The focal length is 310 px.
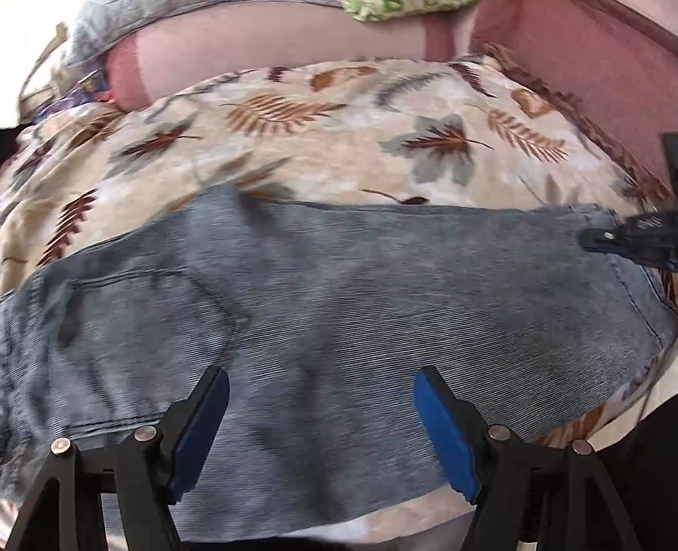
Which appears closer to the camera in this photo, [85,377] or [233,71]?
[85,377]

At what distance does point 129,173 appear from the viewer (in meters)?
0.317

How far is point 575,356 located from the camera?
176 millimetres

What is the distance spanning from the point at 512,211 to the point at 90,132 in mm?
674

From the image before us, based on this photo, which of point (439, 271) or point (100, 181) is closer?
point (439, 271)

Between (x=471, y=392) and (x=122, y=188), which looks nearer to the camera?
(x=471, y=392)

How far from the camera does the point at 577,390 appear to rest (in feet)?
0.532

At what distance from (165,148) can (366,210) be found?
0.290 metres

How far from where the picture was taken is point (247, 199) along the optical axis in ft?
0.793

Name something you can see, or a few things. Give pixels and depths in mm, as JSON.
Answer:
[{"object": "pants", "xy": [320, 306], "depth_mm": 193}, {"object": "cream blanket", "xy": [320, 133], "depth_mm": 346}]

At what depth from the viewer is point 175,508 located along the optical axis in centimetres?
10.6

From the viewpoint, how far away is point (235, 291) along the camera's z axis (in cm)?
19.0

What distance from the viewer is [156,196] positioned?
11.25 inches

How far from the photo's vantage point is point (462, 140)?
34.8 cm

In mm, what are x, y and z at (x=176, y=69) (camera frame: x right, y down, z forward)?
(-319, -425, 468)

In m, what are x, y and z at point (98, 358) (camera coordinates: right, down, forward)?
(-0.141, 0.047, 0.139)

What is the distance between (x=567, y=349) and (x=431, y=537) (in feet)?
0.536

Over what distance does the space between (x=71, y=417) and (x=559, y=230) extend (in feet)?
1.343
